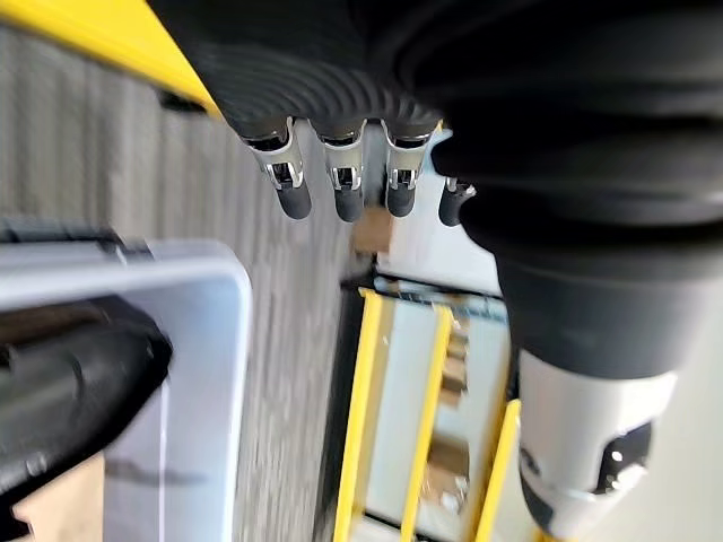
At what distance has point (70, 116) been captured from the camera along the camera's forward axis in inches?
21.50

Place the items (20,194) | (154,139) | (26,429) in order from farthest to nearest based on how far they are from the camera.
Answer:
(154,139) > (20,194) > (26,429)

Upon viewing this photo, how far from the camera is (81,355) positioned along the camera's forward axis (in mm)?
286

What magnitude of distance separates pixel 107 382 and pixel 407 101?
35.2cm

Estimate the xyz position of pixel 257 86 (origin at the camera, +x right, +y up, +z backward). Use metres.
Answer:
(-0.025, 0.046, -0.080)

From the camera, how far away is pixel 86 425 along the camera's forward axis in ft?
0.979

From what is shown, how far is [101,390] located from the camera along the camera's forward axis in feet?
1.006

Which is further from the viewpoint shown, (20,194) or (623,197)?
(20,194)

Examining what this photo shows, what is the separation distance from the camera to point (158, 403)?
368 mm

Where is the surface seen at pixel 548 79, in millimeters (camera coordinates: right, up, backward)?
(24, 29, -48)

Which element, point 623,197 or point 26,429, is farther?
point 26,429

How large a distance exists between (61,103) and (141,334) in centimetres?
45.8

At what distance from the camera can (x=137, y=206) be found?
2.183 ft

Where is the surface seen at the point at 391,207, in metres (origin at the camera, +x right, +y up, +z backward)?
(0.012, 0.047, -0.198)

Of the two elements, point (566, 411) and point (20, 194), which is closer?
point (566, 411)

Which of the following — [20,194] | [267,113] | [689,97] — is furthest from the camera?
[20,194]

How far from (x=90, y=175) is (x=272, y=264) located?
48.9cm

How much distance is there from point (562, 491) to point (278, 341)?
3.687 ft

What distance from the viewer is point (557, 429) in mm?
73

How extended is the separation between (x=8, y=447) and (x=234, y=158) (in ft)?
2.362

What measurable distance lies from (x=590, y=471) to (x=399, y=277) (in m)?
1.594

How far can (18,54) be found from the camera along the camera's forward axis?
0.473 meters

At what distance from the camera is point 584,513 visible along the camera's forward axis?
0.080 meters
